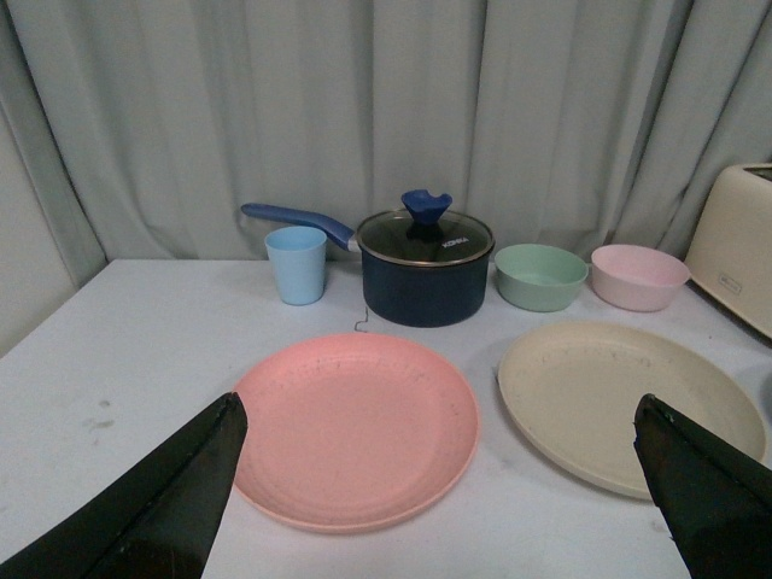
Q1. lateral offset of the pink plate at pixel (363, 433) from the gripper fingers? Tell me briefly.
A1. 2.8 cm left or so.

Q2. How much more forward travel do the fingers need to be level with the pink plate at pixel (363, 433)? Tell me briefly.
A2. About 23.5 cm, forward only.

Q3. I'm aiming for the beige plate at pixel (574, 379): left or right from here? Tell me briefly.
A3. I'm going with right.

